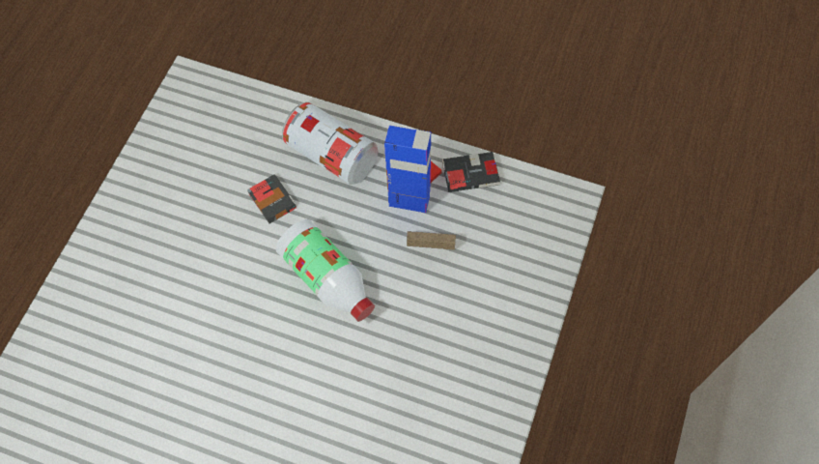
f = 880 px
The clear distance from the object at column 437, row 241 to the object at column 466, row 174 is 73 mm.
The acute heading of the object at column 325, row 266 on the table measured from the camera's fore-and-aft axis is 41 degrees.
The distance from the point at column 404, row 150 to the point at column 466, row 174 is 176 mm.
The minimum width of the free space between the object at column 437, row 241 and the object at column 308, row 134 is 102 mm.
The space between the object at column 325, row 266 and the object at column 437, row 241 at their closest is 79 mm.
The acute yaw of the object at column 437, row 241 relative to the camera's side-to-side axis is 5 degrees.
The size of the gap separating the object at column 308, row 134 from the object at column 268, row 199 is 44 mm.
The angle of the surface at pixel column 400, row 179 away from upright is 0 degrees.
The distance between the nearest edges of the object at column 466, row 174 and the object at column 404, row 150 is 26 mm.
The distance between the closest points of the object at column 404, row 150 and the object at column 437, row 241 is 39 mm.
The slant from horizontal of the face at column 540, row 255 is 0 degrees.
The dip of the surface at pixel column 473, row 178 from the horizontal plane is 0 degrees.
